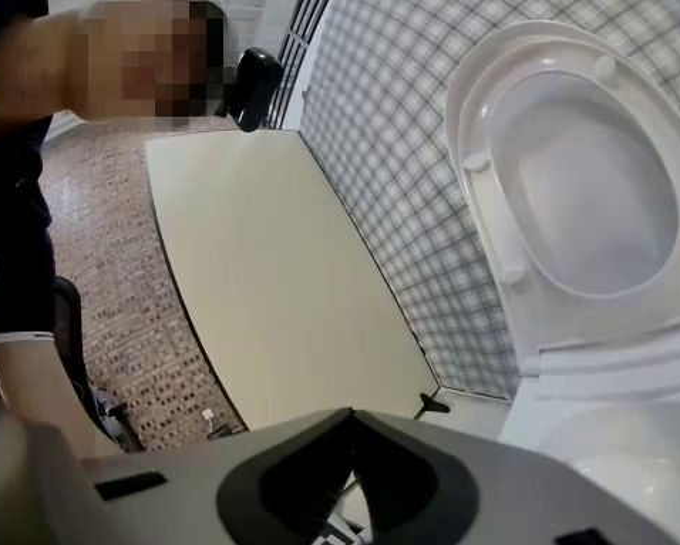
Prompt: How far away does the surface at column 384, row 293 sit from the point where this was shot? Measure in millimetres.
Response: 1056

Prompt: How far away does the surface at column 255, row 322 sit from the point where this was shot? Measure in millimetres.
Response: 738

Prompt: How far away does the surface at column 329, row 322 sit from the point where this was shot? Measure in millimetres.
Response: 871

Prompt: How far away does the surface at column 494, row 252 sit from the point where this was shot? Measure in millimetres.
Response: 309

Prompt: How far away does the surface at column 174, row 401 sit from the point where this was shot? Measure in millimetres.
Response: 1515

Prompt: How far away does the surface at column 292, row 241 sit from the point where this was shot? Measure in millimetres.
Response: 933

Prompt: Guess how far the surface at column 325, row 174 is from the lens. Measure in millimetres.
Response: 1179

